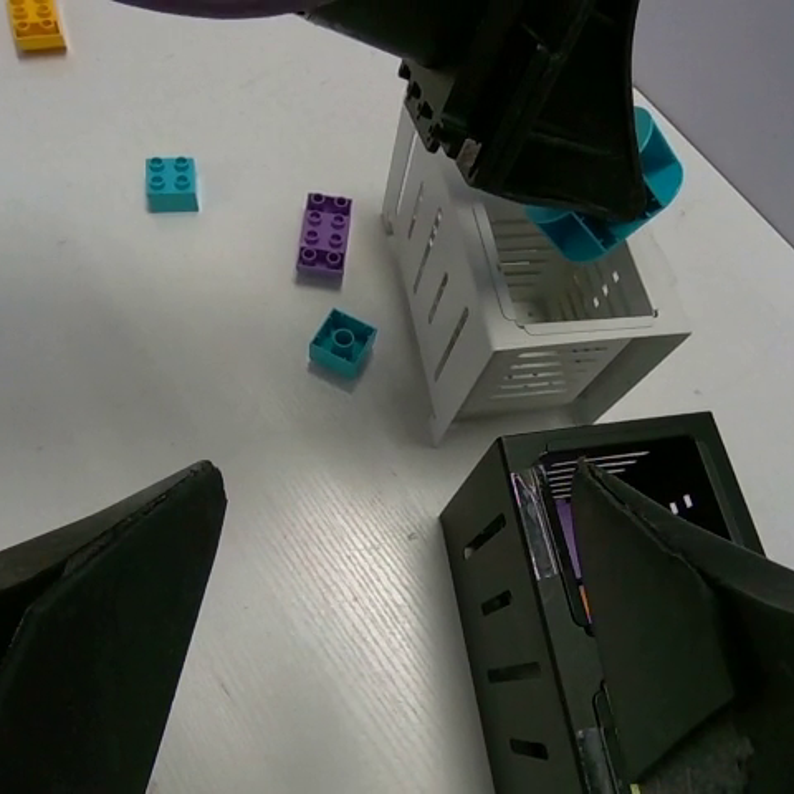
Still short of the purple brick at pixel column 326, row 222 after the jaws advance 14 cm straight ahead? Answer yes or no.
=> yes
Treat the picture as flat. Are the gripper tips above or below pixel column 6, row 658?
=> above
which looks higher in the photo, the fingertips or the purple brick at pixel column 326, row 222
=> the purple brick at pixel column 326, row 222
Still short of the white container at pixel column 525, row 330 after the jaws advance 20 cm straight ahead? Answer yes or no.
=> no
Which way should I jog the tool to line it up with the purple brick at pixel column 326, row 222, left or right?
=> left
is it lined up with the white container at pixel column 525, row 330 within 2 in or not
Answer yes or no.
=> no
